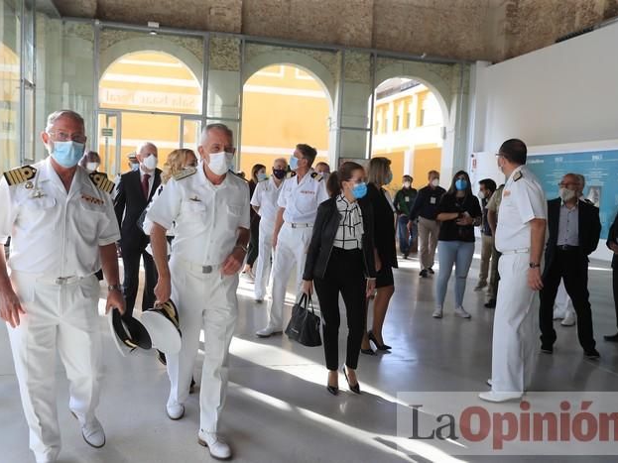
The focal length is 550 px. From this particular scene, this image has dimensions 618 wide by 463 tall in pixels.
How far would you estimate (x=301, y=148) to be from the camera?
17.0 feet

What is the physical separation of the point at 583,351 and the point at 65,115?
4818mm

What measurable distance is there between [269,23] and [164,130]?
882cm

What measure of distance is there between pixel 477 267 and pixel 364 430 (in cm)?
758

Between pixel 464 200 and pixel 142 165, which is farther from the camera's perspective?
pixel 464 200

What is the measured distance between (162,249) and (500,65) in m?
12.9

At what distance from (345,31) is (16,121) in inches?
315

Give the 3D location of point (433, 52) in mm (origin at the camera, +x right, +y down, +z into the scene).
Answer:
(3241, -4661, 14388)

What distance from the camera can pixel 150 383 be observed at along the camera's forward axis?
3.85 metres

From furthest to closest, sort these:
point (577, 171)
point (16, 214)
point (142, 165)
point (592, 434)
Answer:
1. point (577, 171)
2. point (142, 165)
3. point (592, 434)
4. point (16, 214)

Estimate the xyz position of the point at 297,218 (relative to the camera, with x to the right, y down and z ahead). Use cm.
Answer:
(-11, -12, 517)

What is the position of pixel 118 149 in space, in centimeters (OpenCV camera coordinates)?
(-428, -185, 1229)

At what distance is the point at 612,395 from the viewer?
13.5ft

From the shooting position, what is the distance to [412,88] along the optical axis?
88.0 ft

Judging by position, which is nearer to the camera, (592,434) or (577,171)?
(592,434)

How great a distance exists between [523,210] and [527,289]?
0.55m

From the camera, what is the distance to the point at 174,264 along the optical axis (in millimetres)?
3004

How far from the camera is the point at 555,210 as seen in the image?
208 inches

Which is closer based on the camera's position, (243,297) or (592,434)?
(592,434)

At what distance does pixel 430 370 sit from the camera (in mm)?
4427

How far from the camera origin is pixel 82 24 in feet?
39.6

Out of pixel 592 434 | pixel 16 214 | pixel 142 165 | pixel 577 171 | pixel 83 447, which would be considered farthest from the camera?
pixel 577 171

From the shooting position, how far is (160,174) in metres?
5.01
